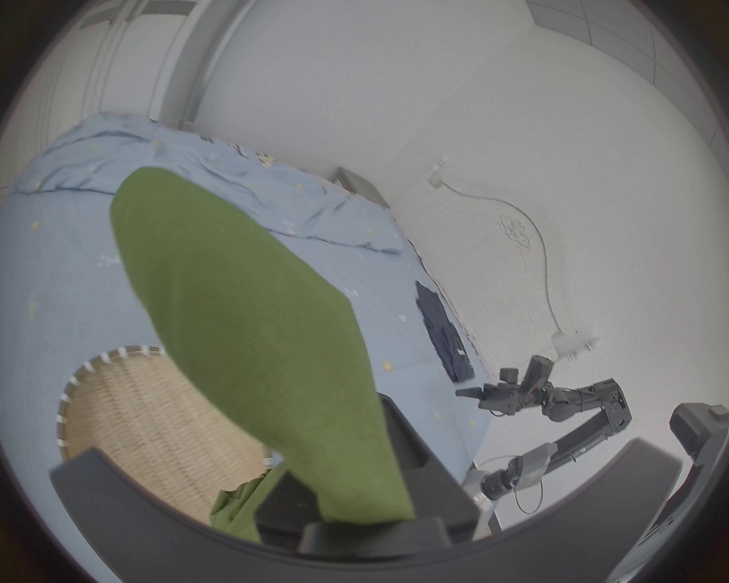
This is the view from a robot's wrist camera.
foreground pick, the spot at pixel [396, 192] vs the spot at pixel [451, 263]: The spot at pixel [451, 263]
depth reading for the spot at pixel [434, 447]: 17.2 inches
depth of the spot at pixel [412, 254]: 46.7 inches
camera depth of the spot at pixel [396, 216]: 56.4 inches
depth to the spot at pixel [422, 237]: 50.4 inches
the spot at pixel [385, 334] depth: 23.6 inches
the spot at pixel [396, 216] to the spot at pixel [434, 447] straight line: 55.7 inches
